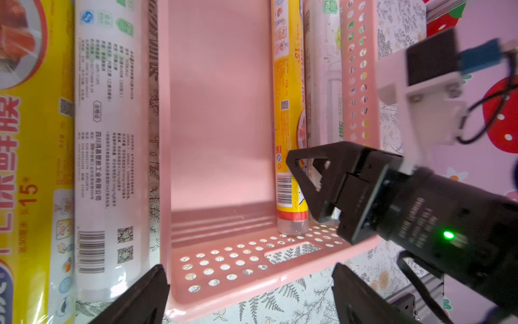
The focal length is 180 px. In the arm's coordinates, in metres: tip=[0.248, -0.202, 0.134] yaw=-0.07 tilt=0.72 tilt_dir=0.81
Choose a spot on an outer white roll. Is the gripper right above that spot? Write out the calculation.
Outer white roll: at (109, 140)
Spot straight below the gripper: (199, 221)
Offset right in the image ≈ -0.075 m
Offset up in the image ≈ 0.070 m
Image right, in the arm's axes = (cos(yaw), sin(yaw)) = (cos(-0.07), sin(-0.07)) = (0.998, -0.070)
Image up, in the arm's axes = (-sin(yaw), cos(yaw)) = (0.070, 0.998)
Move = offset right × image right + offset up × image up = -0.075 × (0.998, -0.070) + 0.070 × (0.070, 0.998) = (-0.070, 0.075) m
Goal = tip + move = (0.248, -0.202) + (-0.070, 0.075) = (0.178, -0.127) m
Length of the move = √((-0.070)² + 0.075²) = 0.103 m
Lined up (within 0.02 m)? 0.103 ≥ 0.02, so no
